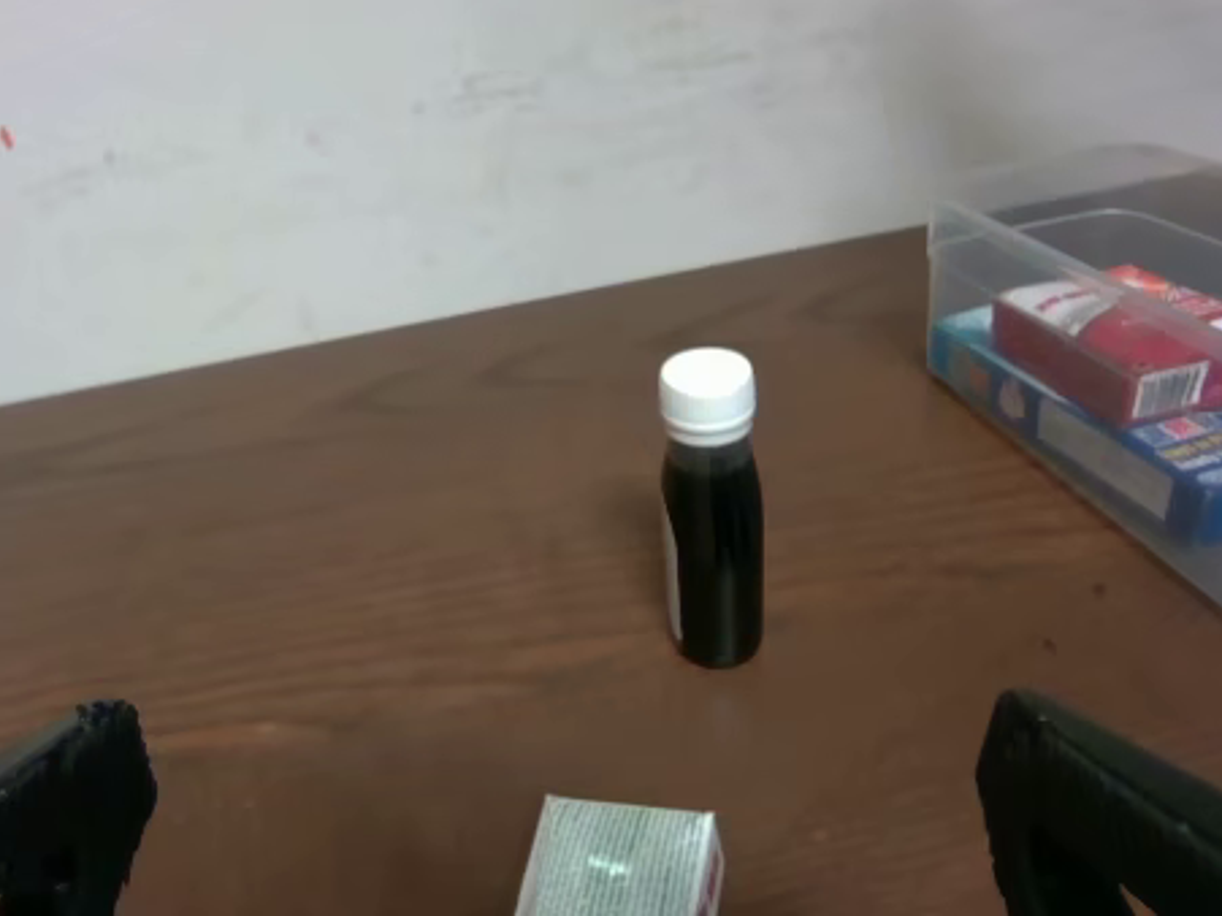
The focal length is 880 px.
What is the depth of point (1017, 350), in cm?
39.9
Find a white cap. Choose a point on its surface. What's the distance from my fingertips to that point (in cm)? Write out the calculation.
Where the fingertips would meet: pixel (534, 741), depth ≈ 9.5 cm
White cap: pixel (708, 375), depth ≈ 27.7 cm
Forward = object depth - fingertip depth = 27.7 - 9.5 = 18.2 cm
Right of the fingertips ≈ 5.3 cm
Down from the fingertips ≈ -5.1 cm
Straight-line distance = √(forward² + right² + down²) = √(18.2² + 5.3² + (-5.1)²) = 19.6 cm
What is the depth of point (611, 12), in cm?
54.1
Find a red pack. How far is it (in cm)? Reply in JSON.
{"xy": [1136, 375], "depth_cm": 32.6}
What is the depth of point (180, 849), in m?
0.29
